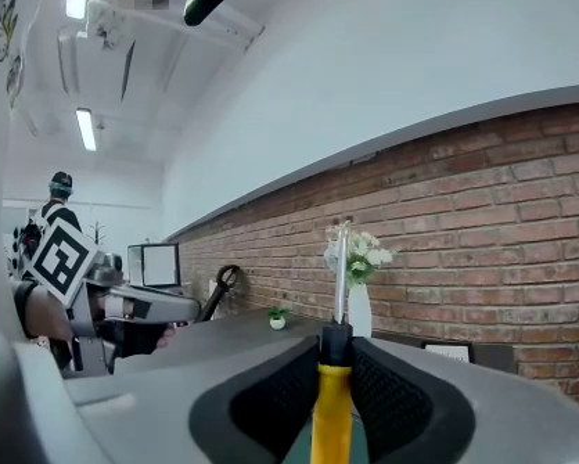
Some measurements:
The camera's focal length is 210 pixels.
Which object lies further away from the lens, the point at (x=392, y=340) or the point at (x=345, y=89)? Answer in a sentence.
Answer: Given the point at (x=392, y=340) and the point at (x=345, y=89), the farther one from the lens is the point at (x=345, y=89).
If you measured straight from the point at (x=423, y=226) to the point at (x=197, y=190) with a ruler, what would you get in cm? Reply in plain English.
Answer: Straight-line distance, the point at (x=423, y=226) to the point at (x=197, y=190): 200.5 centimeters.
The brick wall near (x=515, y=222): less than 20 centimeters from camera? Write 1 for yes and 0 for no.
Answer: 0
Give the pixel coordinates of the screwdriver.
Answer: (x=328, y=430)
